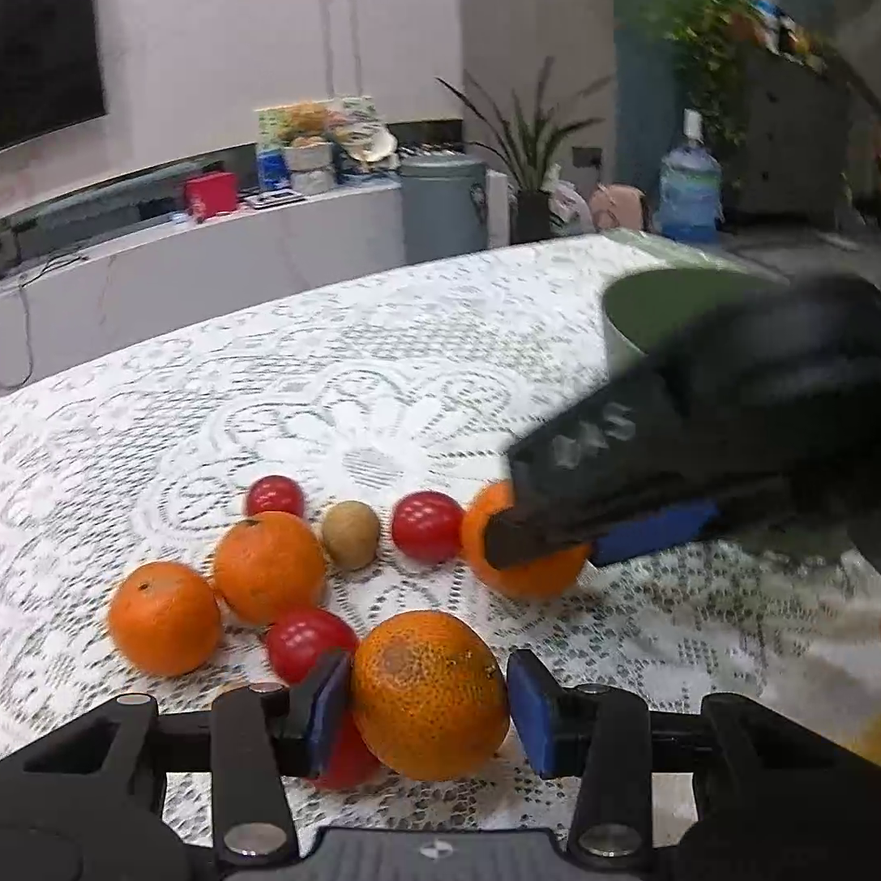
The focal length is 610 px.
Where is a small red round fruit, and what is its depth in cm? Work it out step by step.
Position in the image: (429, 517)
Edge pixels: (423, 562), (429, 491)
Size in pixels = sqrt((429 - 423)^2 + (562 - 491)^2) = 71 px
Physical size: about 2.9 cm
Depth = focal length * physical size / size in pixels = 610 * 2.9 / 71 = 24.9 cm
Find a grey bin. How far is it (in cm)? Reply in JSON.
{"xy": [442, 188], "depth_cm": 146.0}
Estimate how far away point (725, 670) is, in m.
0.20
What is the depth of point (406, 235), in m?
1.63
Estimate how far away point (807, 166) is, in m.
2.37
